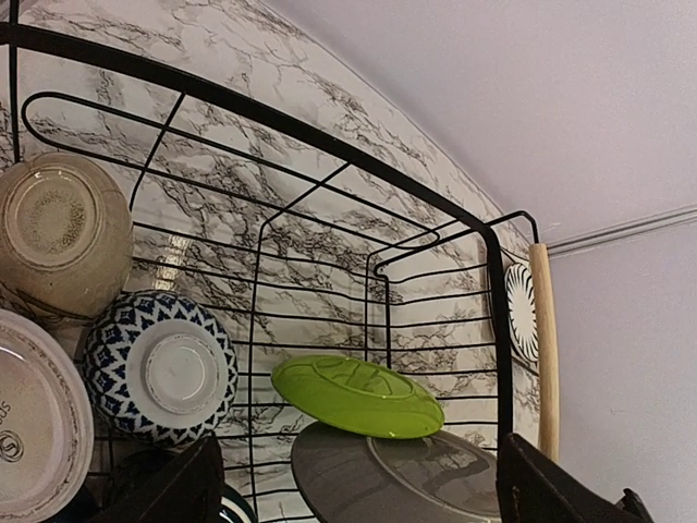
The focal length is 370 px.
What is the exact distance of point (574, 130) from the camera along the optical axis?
56.1 centimetres

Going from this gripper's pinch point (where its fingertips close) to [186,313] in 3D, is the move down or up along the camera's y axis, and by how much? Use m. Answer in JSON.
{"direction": "up", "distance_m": 0.025}

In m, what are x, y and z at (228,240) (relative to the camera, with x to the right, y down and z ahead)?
(-0.116, -0.026, 0.322)

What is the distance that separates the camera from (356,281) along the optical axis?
0.423m

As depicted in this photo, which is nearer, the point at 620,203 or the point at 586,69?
the point at 586,69

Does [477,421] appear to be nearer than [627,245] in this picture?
Yes

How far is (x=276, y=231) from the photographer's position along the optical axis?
1.183 feet

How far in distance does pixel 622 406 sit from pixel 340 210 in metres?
0.766

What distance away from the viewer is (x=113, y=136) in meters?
0.256

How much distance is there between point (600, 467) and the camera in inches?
24.43

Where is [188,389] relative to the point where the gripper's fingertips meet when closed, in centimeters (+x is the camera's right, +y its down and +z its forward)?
(-10.2, 2.0, 10.7)

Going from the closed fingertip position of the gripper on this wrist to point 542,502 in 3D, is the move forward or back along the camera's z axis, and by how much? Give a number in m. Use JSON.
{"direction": "back", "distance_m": 0.029}

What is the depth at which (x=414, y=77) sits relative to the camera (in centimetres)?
53.1

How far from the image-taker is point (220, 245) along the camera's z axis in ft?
1.031

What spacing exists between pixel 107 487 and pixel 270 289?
22.6cm

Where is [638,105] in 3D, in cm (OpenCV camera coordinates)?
(49.4, -28.6, 46.5)

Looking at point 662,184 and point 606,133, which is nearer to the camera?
point 606,133

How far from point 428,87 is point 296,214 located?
1.190ft

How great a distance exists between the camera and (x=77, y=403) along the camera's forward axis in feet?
0.347

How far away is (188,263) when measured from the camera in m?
0.290

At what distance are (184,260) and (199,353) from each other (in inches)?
4.31

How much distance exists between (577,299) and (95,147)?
1017 millimetres

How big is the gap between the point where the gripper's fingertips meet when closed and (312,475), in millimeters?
111

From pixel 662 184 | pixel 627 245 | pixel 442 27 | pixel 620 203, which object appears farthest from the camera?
pixel 627 245

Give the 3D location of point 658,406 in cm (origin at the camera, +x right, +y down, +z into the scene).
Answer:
(66.9, 30.4, 58.1)

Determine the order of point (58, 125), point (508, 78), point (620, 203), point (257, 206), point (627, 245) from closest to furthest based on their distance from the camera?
point (58, 125) < point (257, 206) < point (508, 78) < point (620, 203) < point (627, 245)

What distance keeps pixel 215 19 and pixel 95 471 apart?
47.3 centimetres
